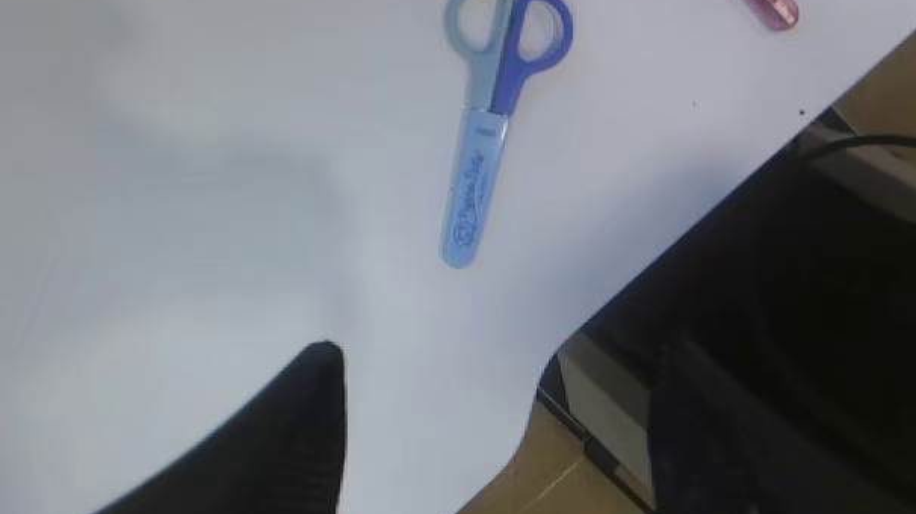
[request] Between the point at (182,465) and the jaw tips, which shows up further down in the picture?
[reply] the point at (182,465)
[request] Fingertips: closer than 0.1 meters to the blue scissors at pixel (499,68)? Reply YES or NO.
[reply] NO
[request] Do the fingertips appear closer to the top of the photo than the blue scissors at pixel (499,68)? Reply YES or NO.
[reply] NO
